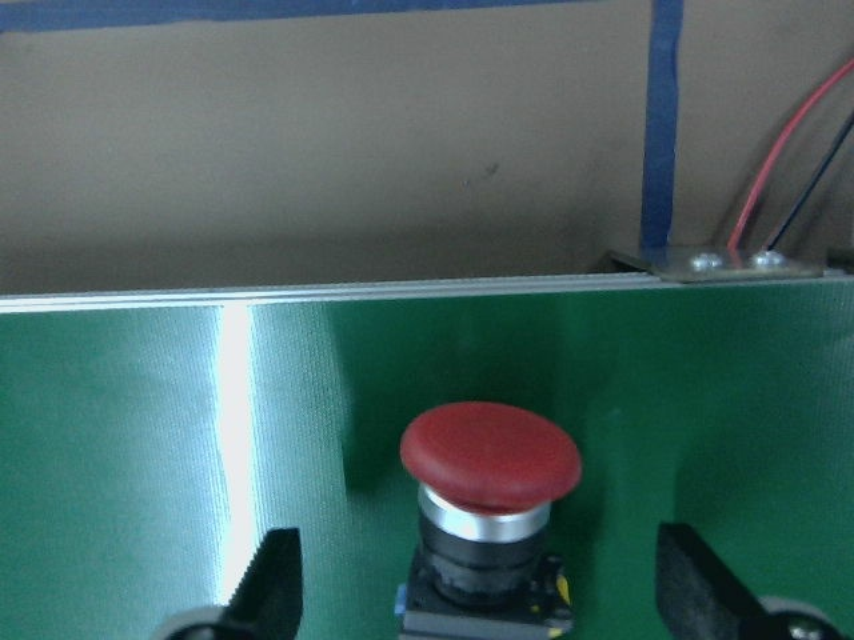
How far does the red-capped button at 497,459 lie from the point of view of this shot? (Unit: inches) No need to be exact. Maybe 5 inches.
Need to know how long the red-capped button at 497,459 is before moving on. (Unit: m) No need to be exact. Roughly 0.04 metres at its longest.
